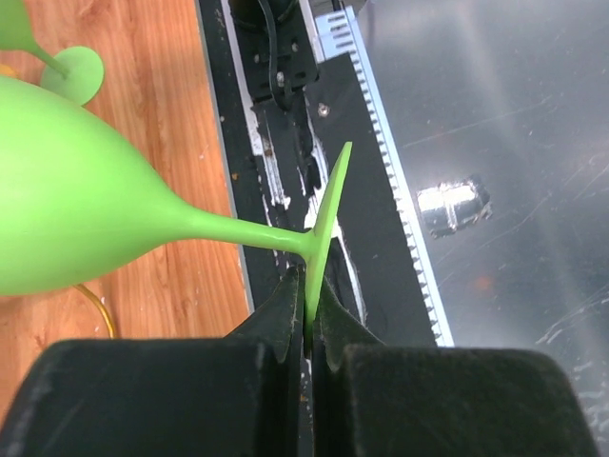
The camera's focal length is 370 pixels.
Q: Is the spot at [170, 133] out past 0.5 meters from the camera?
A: no
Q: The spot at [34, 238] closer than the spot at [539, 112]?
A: yes
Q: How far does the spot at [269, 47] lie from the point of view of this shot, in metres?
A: The spot at [269, 47] is at a depth of 0.359 meters.
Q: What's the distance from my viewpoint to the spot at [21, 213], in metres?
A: From the lens, the spot at [21, 213] is about 0.103 meters away.
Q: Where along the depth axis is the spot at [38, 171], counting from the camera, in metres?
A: The distance between the lens and the spot at [38, 171] is 0.105 meters.
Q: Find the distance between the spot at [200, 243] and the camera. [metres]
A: Along the camera's viewing axis, the spot at [200, 243] is 0.344 meters out.
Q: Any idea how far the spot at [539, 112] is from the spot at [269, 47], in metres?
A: Between the spot at [539, 112] and the spot at [269, 47], the distance is 0.255 meters.
